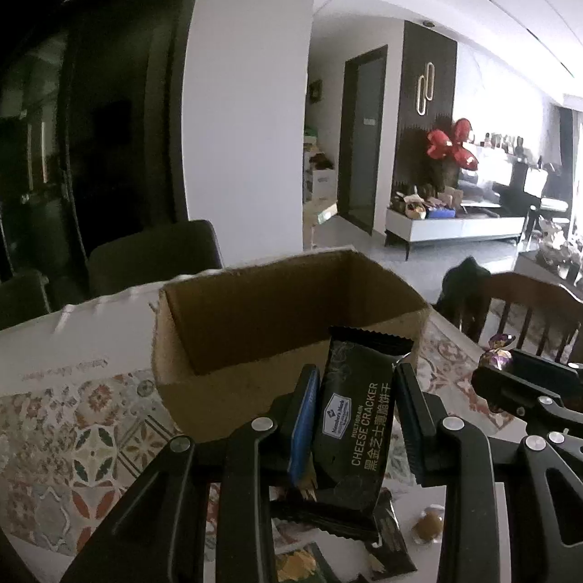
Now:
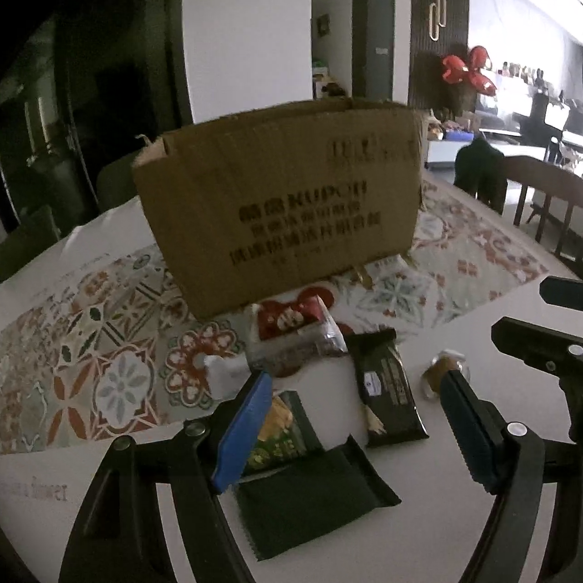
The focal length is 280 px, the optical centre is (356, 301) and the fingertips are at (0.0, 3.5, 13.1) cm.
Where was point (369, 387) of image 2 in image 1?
[373, 542]
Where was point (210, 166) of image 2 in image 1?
[230, 388]
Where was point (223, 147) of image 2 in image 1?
[242, 376]
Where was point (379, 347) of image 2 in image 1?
[379, 510]
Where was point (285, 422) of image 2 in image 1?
[311, 567]
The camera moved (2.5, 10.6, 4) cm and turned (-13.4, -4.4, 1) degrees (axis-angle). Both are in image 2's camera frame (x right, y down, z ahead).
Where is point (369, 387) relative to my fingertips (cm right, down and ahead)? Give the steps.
Match in image 1: (373, 542)
Lens distortion: too large to triangulate
Depth by eye ≈ 17.8 cm
Right of the camera ≈ 0.8 cm
Down from the camera ≈ 5.7 cm
Offset = (right, down, depth) - fingertips = (0.8, 5.7, 17.8) - (0.0, 3.5, 13.1) = (0.8, 2.2, 4.7) cm
Would the fingertips close on that exact spot? no
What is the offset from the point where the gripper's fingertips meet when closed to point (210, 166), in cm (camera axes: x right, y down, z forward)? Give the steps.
Match in image 1: (230, 388)
Lens distortion: too large to triangulate
Depth by eye ≈ 14.6 cm
Right of the camera ≈ -9.3 cm
Down from the camera ≈ -8.5 cm
Offset = (right, down, depth) - fingertips = (-9.3, -8.5, 14.6) - (0.0, 3.5, 13.1) = (-9.3, -12.0, 1.5) cm
Would the fingertips close on that exact spot? no
